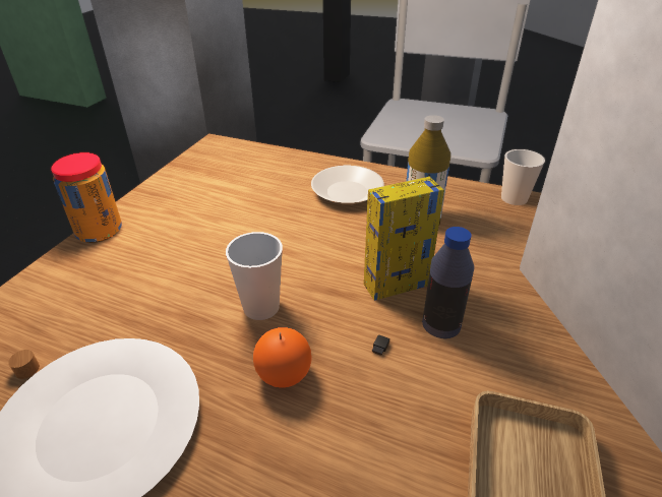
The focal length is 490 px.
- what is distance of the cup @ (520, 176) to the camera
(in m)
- 0.882 m.
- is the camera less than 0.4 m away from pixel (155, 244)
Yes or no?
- No.
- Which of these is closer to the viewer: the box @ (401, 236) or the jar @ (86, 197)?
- The box.
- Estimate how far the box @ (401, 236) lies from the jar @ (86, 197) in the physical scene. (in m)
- 0.517 m.
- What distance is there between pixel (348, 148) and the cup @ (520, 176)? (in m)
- 1.725 m.
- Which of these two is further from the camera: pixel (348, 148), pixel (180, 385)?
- Pixel (348, 148).
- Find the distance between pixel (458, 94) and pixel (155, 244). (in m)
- 2.121 m.
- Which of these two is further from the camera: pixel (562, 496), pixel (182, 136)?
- Pixel (182, 136).
